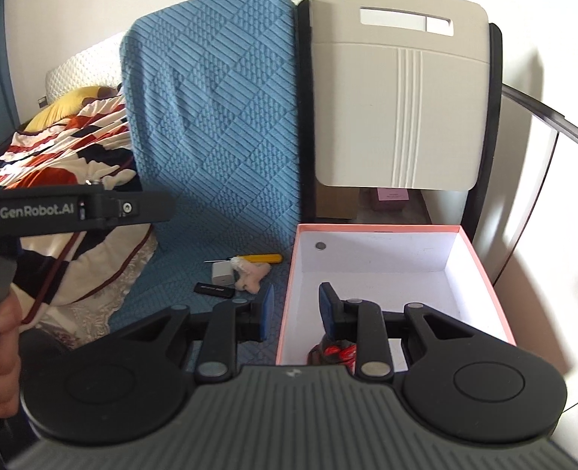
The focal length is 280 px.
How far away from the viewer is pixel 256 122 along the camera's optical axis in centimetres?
41.9

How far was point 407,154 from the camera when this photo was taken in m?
0.401

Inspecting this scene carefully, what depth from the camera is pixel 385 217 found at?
123.0cm

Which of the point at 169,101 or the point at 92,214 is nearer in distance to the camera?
the point at 92,214

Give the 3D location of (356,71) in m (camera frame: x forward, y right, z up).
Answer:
(0.345, 0.097, 0.237)

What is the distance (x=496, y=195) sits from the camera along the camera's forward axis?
505mm

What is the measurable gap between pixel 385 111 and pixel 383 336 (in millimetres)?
388

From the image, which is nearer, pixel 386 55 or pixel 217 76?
pixel 386 55

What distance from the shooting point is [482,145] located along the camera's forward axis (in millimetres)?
369

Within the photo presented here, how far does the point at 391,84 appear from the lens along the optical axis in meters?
0.348

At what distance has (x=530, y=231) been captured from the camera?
1.266 ft

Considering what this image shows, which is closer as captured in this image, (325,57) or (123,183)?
(325,57)

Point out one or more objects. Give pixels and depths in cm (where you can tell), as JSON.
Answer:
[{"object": "pink box", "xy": [456, 265], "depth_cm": 44.4}, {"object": "beige board", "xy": [398, 102], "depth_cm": 36.0}, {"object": "blue mat", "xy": [222, 140], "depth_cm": 44.9}, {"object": "white charger", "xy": [222, 273], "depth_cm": 51.8}, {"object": "black stick", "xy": [213, 289], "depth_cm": 50.5}, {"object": "yellow screwdriver", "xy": [260, 258]}]

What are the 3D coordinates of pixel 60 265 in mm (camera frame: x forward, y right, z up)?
(355, -392, -59)

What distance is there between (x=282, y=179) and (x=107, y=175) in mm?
398

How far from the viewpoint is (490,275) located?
1.735ft

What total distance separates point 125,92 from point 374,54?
0.451 meters

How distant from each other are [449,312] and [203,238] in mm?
515
